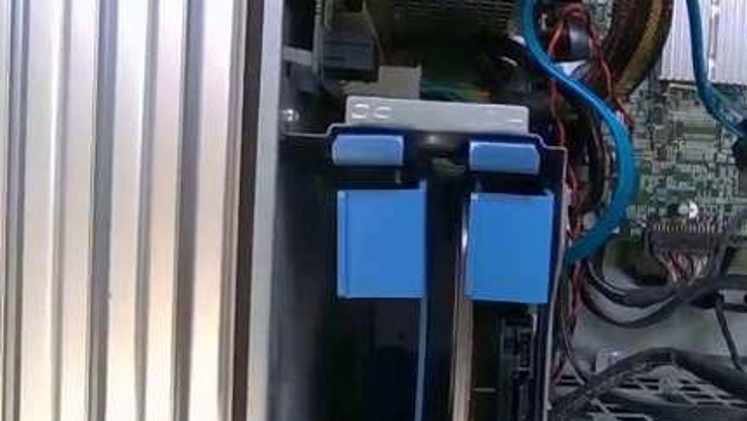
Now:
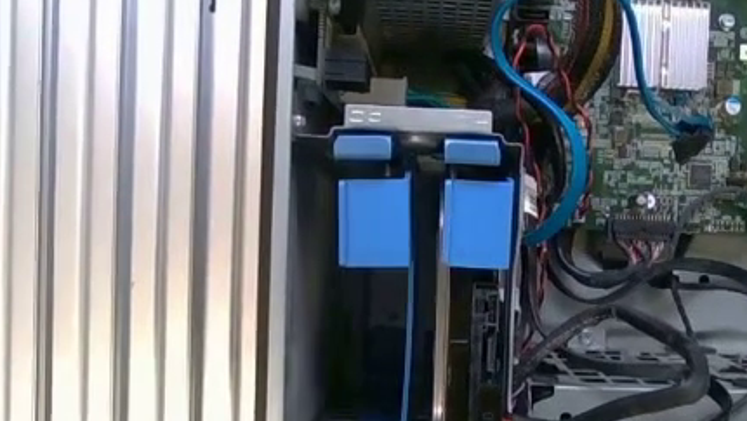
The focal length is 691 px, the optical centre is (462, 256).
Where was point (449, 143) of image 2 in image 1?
[475, 146]
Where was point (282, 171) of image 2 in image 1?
[266, 179]
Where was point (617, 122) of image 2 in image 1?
[656, 120]
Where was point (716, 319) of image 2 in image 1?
out of view
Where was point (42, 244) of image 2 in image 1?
[10, 252]
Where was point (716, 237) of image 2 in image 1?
out of view
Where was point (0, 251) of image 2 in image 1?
out of view
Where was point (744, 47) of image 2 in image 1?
out of view
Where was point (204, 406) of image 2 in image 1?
out of view
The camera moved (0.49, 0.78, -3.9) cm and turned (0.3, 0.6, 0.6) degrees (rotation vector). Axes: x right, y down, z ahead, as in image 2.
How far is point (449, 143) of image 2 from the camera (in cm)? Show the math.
Match in image 1: (475, 146)
Lens distortion: small
Corrected for the turn = (475, 146) rotated by (-0.3, -0.6, -0.6) degrees = (467, 150)
Shift in x = 467 − 449 = 18 px
Pixels from centre = 467 − 462 = 5 px
Depth = (focal length × move right − pixels from centre × move ahead) / shift = (691 × 0.49 − 5 × (-3.9)) / 18 = (338.59 − (-19.5)) / 18 = 358.09 / 18 = 19.9 cm
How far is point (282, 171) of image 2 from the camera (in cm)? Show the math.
Match in image 1: (266, 179)
Lens distortion: small
Corrected for the turn = (266, 179) rotated by (-0.3, -0.6, -0.6) degrees = (257, 185)
Shift in x = 257 − 282 = -25 px
Pixels from centre = 257 − 462 = -205 px
Depth = (focal length × move right − pixels from centre × move ahead) / shift = (691 × 0.49 − (-205) × (-3.9)) / (-25) = (338.59 − 799.5) / (-25) = -460.91 / (-25) = 18.4 cm
